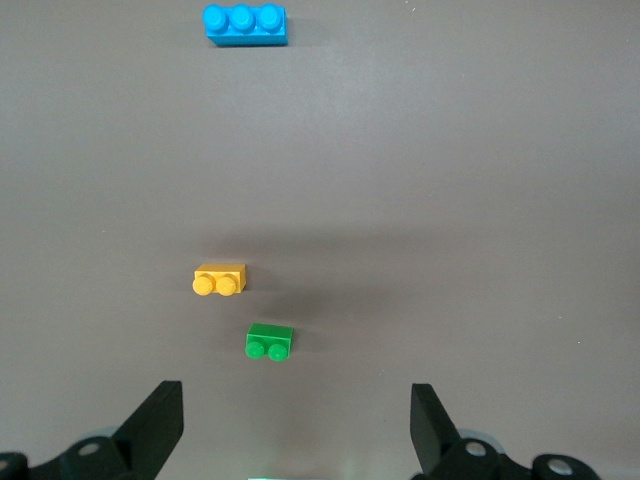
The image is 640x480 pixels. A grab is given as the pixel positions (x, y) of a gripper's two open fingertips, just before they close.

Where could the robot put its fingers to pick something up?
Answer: [[192, 266], [249, 287]]

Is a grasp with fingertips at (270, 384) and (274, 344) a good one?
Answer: No

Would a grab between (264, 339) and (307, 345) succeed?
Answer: No

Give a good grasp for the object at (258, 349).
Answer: [[268, 360], [271, 320]]

